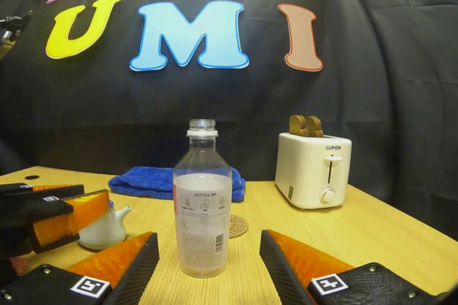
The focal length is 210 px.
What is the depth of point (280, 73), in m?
0.588
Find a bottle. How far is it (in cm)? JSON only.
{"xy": [201, 200], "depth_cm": 17.6}
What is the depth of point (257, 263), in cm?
22.0
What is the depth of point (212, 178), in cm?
18.0
